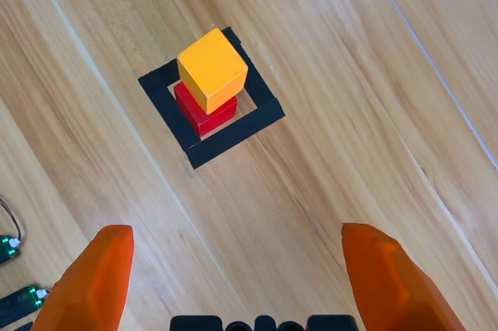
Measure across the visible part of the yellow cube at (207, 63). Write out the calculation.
True span ≈ 4.9 cm
Edge pixels: (192, 44), (232, 96)
Span in the image = √((232 - 192)² + (96 - 44)²) = 66 px
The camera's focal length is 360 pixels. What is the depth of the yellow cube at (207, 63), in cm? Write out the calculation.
Depth = focal length · true span / span in the image = 360 · 4.9 / 66 = 26.7 cm
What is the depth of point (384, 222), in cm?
35.0
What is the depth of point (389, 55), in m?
0.356
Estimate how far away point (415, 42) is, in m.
0.357
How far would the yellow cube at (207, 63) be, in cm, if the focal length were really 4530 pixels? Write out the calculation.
Depth = focal length · true span / span in the image = 4530 · 4.9 / 66 = 336.3 cm
